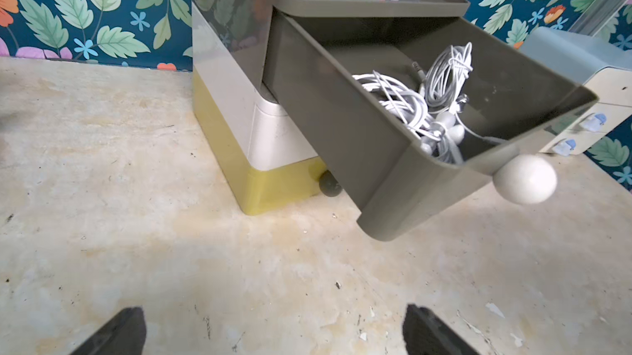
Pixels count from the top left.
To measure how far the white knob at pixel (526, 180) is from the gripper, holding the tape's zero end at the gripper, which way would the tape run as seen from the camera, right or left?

Right.

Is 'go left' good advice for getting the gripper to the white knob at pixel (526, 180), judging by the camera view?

No.

